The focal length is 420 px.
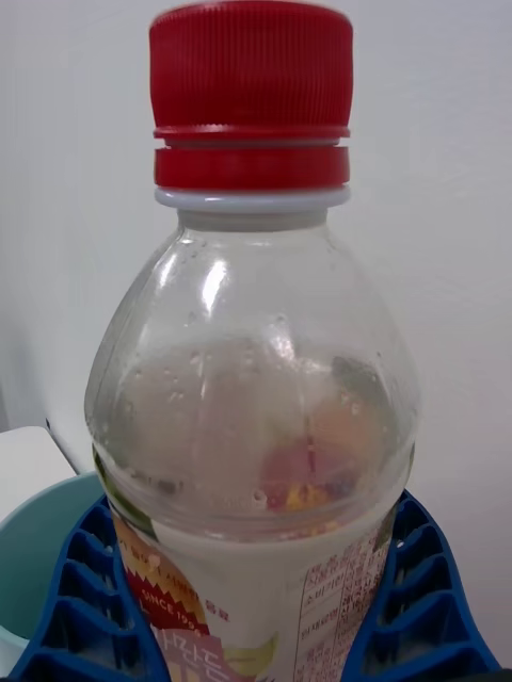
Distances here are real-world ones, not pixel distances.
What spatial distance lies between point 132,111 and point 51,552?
39.4 centimetres

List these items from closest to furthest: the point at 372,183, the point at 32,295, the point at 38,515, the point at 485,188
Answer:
the point at 485,188
the point at 372,183
the point at 38,515
the point at 32,295

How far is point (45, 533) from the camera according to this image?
32.9 centimetres

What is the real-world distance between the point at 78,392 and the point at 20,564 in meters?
0.397

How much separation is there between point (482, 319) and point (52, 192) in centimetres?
61.6

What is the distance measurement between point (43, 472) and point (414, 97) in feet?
2.495

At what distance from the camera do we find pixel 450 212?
0.604 ft

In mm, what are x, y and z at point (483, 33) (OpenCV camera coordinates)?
(93, -125, 166)

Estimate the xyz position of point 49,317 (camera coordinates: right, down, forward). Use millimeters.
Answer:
(-359, -48, 742)

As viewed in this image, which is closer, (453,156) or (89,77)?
(453,156)

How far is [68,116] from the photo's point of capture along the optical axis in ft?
1.686

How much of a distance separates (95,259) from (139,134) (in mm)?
185

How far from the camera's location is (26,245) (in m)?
0.797

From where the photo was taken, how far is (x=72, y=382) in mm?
696

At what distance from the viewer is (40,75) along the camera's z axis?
1.860 ft

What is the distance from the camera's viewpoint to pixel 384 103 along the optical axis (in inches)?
7.77

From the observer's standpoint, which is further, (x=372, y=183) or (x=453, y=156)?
(x=372, y=183)

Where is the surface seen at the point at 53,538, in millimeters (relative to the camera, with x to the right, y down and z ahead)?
(-160, 158, 336)

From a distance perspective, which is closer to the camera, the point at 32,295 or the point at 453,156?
the point at 453,156

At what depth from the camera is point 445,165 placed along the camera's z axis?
182 millimetres

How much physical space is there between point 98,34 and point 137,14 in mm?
85

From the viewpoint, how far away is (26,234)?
78.2 cm

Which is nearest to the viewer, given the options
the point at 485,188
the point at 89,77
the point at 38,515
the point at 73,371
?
the point at 485,188
